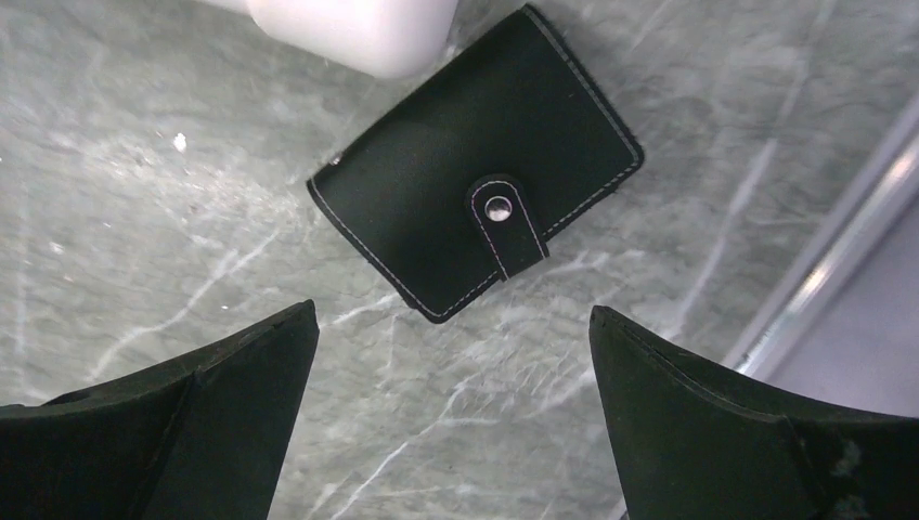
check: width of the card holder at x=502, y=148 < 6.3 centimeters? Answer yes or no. No
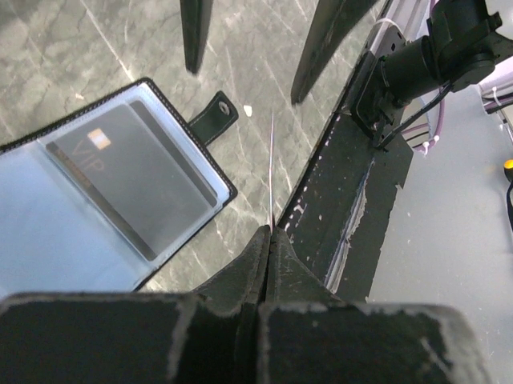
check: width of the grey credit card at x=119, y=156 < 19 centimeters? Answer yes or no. Yes
